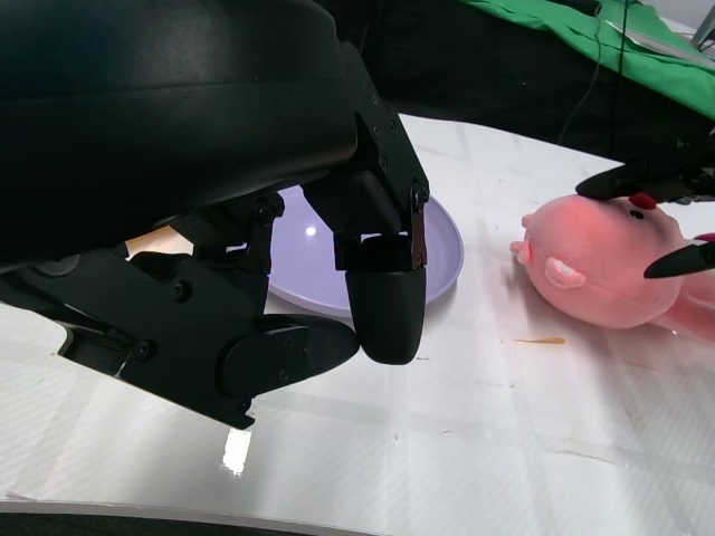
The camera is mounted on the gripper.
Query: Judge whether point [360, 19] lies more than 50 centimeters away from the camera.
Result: Yes.
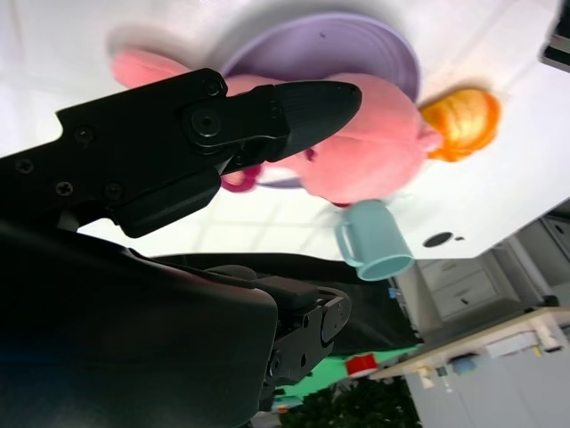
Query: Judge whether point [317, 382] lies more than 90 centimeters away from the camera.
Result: Yes.
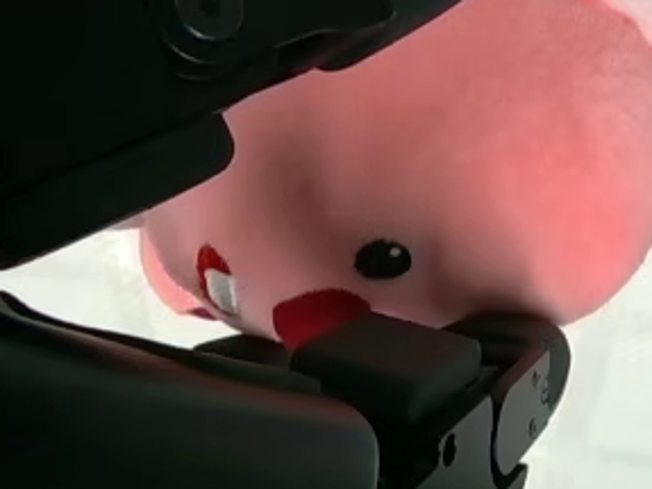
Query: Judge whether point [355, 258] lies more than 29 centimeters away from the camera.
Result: No.
